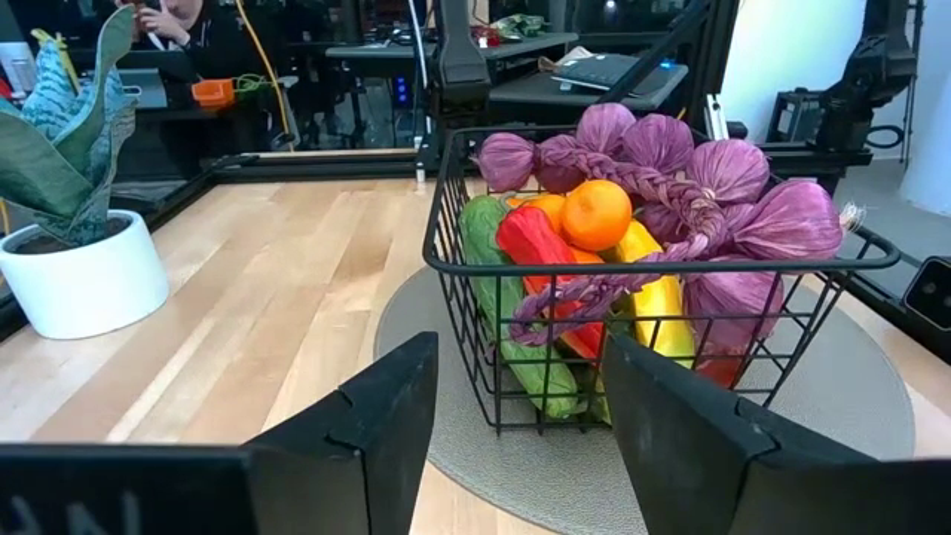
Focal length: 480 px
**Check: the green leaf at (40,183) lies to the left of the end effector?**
Yes.

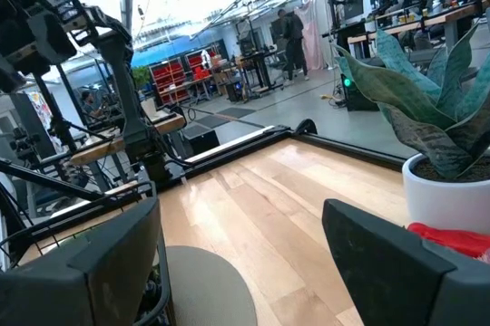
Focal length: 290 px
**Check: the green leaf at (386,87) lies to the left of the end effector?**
No.

